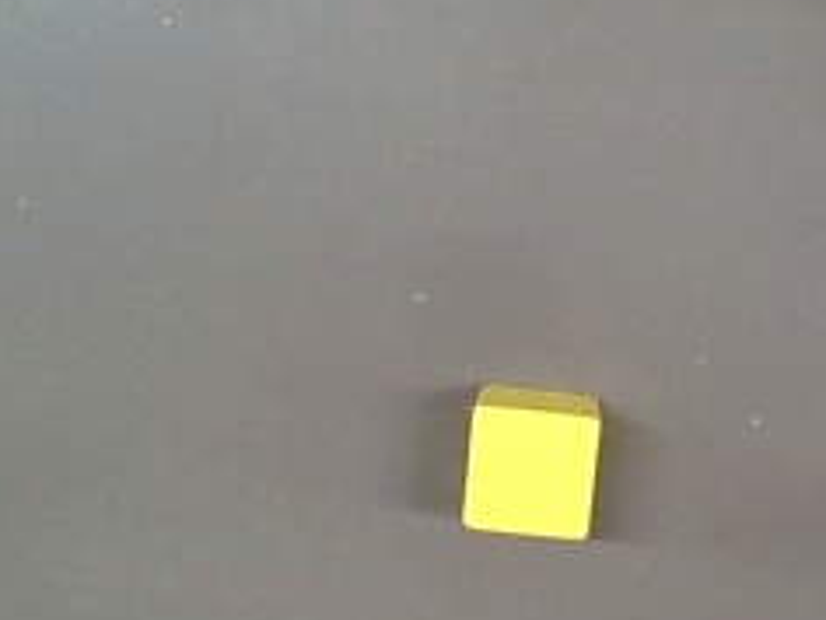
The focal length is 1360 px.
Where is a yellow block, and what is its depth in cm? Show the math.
Position in the image: (537, 439)
Endpoints: (472, 457), (597, 469)
Span in pixels = sqrt((597 - 472)^2 + (469 - 457)^2) = 126 px
Actual span: about 4.9 cm
Distance = focal length * actual span / span in pixels = 1360 * 4.9 / 126 = 52.9 cm
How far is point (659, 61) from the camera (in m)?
0.557
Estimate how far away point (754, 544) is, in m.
0.588
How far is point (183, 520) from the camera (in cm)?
58.0
